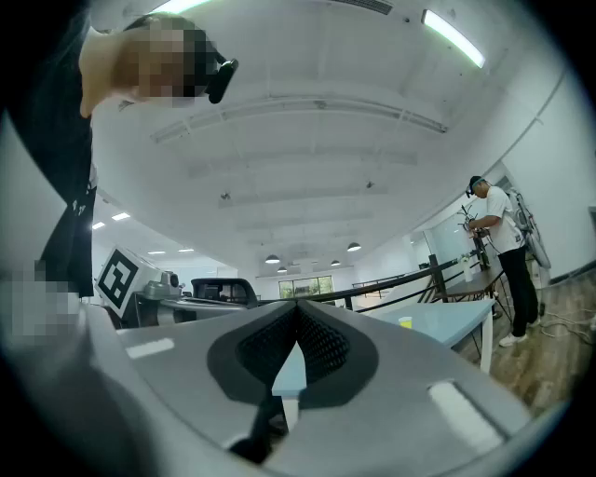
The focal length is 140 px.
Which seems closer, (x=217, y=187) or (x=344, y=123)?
(x=344, y=123)

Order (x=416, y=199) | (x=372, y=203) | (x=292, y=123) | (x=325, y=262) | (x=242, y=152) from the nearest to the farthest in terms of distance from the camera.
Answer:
(x=292, y=123)
(x=242, y=152)
(x=416, y=199)
(x=372, y=203)
(x=325, y=262)

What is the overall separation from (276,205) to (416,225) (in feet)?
13.988

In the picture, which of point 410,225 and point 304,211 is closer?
point 410,225

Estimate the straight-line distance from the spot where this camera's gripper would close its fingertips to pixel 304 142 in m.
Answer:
3.031

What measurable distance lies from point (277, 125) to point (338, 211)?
3.679 metres

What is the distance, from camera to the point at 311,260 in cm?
730.0

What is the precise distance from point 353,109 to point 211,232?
541.8 cm

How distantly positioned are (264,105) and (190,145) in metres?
1.586

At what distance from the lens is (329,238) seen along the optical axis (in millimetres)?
6728

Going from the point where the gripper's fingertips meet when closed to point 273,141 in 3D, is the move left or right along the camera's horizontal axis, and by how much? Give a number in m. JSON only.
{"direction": "left", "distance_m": 0.485}

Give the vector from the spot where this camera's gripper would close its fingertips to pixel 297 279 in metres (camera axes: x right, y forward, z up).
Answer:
(-0.071, 6.938, -2.323)

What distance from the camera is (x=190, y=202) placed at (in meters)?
3.268

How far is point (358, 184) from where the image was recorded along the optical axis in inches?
152.78

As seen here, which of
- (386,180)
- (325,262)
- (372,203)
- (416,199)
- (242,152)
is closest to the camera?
(242,152)

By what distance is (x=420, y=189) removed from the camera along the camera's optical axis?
297.2 cm

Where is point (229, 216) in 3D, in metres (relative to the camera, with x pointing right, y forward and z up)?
(-2.394, 4.545, 0.564)

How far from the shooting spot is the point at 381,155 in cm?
279.5

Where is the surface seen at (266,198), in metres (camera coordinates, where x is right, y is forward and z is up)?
(-0.949, 4.025, 1.005)

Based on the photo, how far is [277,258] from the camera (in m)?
4.958

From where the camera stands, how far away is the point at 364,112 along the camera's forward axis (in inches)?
69.47

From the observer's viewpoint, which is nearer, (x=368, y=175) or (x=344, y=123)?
(x=344, y=123)

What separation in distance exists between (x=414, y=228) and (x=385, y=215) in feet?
4.469

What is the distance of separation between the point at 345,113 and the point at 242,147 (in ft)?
6.357

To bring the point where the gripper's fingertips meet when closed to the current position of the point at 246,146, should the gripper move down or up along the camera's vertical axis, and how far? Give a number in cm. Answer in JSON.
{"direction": "up", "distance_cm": 173.1}

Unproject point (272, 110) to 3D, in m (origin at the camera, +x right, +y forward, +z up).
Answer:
(-0.397, 1.689, 1.829)

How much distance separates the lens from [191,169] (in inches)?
97.32
